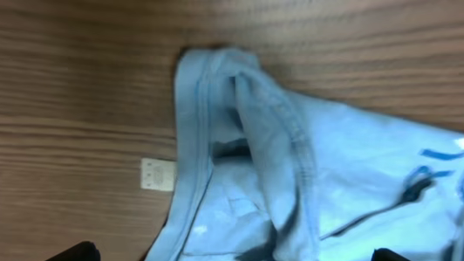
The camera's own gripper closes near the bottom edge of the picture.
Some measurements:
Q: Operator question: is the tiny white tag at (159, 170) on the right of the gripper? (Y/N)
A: N.
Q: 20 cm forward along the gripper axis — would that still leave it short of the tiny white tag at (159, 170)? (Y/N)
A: N.
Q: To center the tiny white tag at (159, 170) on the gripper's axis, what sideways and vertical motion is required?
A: Left by 5.4 cm, down by 2.4 cm.
